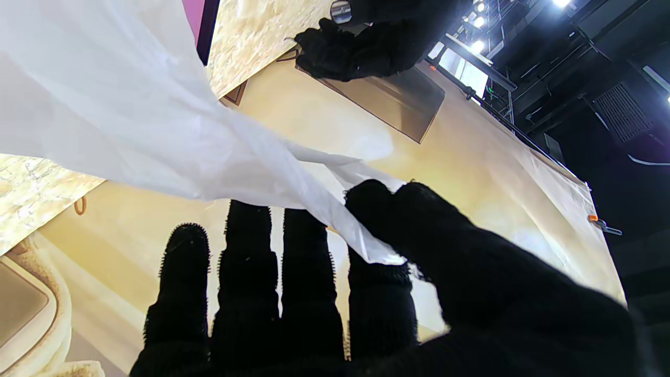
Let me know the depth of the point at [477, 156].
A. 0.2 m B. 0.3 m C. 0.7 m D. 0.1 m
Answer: C
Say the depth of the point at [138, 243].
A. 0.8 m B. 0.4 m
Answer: B
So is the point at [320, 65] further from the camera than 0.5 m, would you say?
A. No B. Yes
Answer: A
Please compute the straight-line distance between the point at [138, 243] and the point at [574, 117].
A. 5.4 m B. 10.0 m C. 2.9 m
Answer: C
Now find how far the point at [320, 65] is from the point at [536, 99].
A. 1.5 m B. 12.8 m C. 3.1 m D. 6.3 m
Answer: C
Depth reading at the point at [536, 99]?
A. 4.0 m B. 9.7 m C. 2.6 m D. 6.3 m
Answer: C
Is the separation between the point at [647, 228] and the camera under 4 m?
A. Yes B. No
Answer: A
